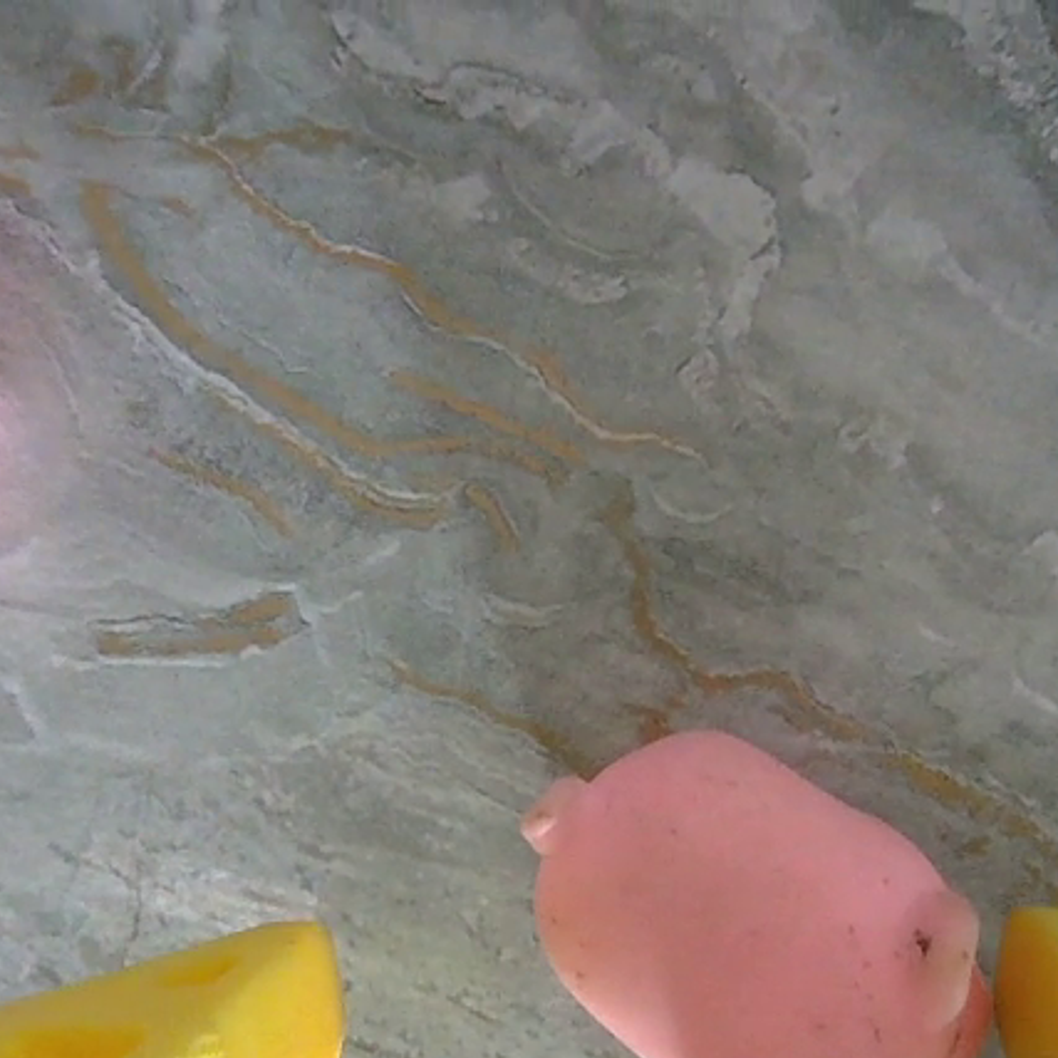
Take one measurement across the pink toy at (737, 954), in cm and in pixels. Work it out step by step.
True size ≈ 3.2 cm
Endpoints: (623, 1041), (898, 833)
Size in the image = √((898 - 623)² + (1041 - 833)²) = 345 px
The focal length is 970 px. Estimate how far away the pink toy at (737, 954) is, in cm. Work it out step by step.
Distance = focal length · true size / size in the image = 970 · 3.2 / 345 = 9.0 cm
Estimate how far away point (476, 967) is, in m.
0.110
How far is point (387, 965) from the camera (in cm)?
11.0
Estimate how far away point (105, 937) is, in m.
0.112
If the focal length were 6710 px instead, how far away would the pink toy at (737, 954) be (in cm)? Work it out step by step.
Distance = focal length · true size / size in the image = 6710 · 3.2 / 345 = 62.2 cm
